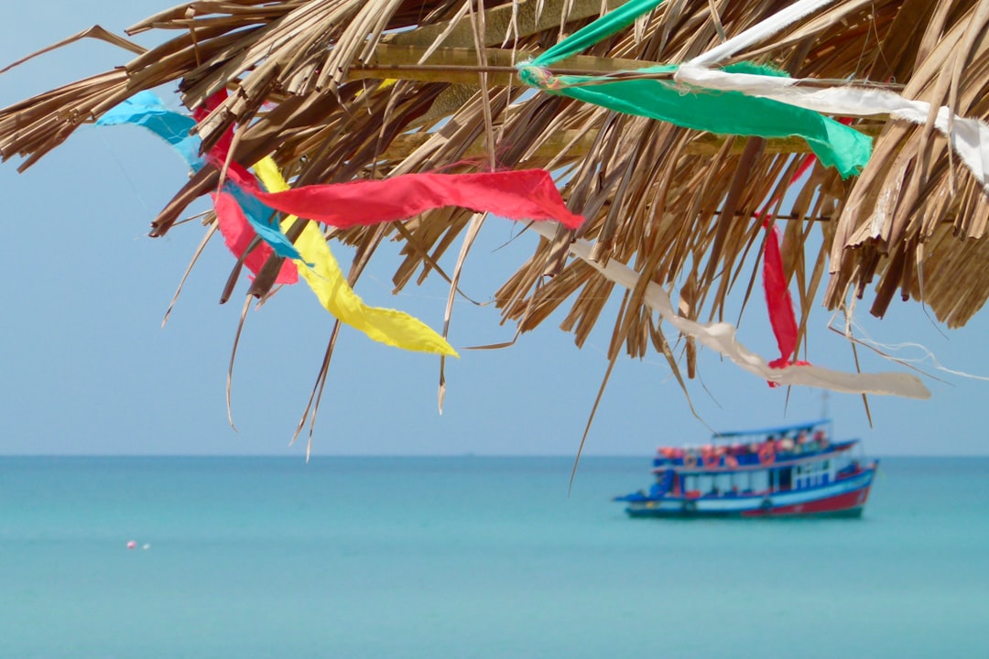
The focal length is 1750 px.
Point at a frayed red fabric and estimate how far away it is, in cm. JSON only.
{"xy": [418, 197], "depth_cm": 182.9}
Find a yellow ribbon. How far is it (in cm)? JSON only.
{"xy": [342, 289], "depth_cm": 193.5}
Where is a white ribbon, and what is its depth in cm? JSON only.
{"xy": [733, 347], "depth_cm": 194.5}
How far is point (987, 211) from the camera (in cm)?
163.7
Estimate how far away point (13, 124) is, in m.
1.917
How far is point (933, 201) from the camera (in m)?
1.668
